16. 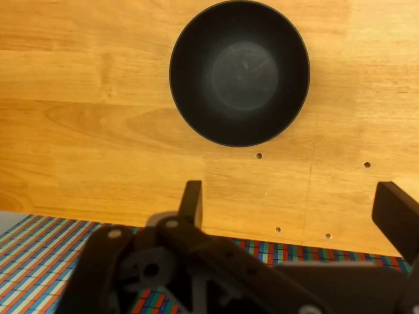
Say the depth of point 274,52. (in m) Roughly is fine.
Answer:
0.44
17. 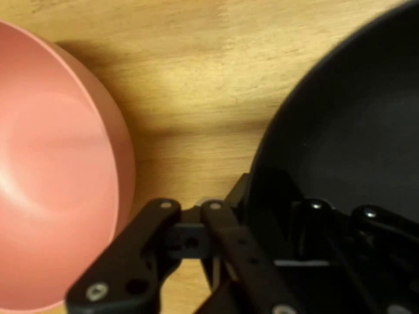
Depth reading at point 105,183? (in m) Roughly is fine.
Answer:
0.23
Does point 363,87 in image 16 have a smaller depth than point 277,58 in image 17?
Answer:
No
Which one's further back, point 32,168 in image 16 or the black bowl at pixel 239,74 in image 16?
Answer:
point 32,168 in image 16
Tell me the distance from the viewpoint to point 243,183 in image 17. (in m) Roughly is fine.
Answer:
0.15
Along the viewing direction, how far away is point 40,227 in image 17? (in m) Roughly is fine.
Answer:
0.25
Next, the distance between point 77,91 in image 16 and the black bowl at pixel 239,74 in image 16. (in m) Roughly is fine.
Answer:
0.26
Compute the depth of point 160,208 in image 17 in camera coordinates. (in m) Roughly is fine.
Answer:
0.12
